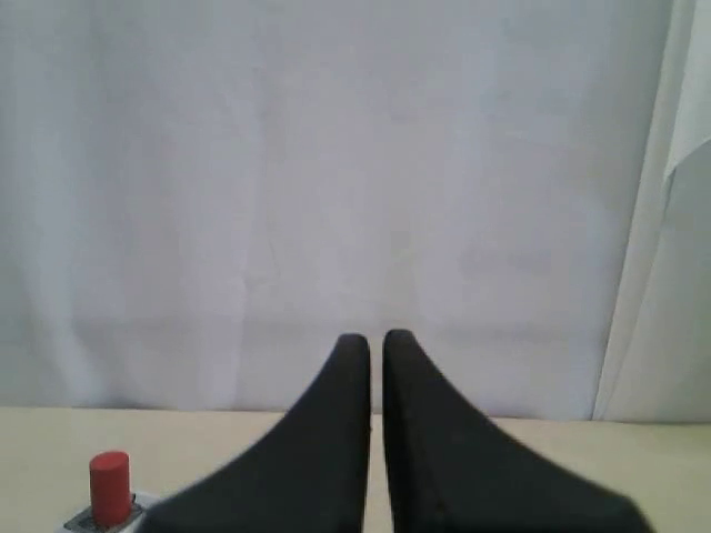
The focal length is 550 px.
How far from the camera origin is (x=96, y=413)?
2.371ft

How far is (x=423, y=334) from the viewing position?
71.6 cm

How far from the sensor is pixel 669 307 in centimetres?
69.0

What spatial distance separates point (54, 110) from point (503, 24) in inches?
21.43

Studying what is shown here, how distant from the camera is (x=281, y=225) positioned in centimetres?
69.2

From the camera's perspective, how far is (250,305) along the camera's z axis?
71.4 centimetres

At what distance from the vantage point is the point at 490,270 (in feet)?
2.287

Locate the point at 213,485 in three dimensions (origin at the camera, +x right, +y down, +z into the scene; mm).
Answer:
(-15, 27, 61)

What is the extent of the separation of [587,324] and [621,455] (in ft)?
0.515

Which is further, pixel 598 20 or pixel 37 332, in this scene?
pixel 37 332

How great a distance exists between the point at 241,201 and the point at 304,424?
62.9cm

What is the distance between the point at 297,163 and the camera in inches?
26.61

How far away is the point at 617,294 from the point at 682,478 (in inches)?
8.46

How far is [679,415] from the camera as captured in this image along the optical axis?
719 mm

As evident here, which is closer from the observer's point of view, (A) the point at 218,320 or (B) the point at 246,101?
(B) the point at 246,101

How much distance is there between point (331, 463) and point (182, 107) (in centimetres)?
66.3

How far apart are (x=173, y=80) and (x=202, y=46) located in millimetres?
54

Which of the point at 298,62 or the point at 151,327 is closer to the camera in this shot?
the point at 298,62

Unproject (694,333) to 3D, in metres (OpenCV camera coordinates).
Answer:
(0.429, 0.112, 0.696)

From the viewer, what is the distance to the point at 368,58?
0.648m

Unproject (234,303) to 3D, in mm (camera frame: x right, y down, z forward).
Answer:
(-156, 77, 715)
